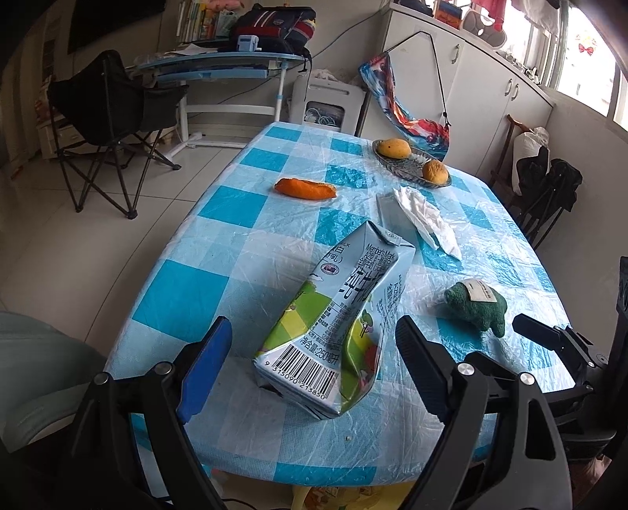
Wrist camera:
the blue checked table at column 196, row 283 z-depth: 6.1 in
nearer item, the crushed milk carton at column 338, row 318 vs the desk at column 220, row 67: The crushed milk carton
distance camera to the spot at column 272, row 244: 7.7 in
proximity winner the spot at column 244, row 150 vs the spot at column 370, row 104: The spot at column 244, row 150
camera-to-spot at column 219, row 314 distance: 5.6 in
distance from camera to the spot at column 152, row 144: 40.7 in
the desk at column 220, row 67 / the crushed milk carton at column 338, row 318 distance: 45.0 in
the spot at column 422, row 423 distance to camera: 4.3 in
